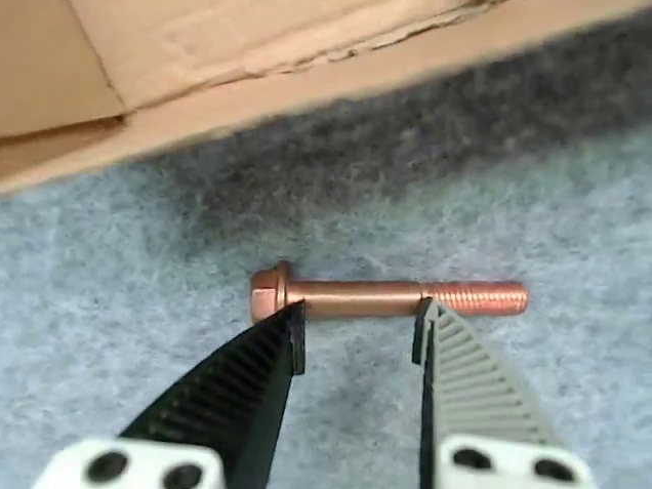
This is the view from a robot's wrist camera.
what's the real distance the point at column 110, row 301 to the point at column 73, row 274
12 mm

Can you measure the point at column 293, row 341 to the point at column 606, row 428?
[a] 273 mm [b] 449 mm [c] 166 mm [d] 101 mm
[d]

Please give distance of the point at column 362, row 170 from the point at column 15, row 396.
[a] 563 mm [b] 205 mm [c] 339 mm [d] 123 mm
[d]

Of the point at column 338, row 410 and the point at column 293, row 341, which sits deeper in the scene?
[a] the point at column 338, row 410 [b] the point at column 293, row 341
[a]

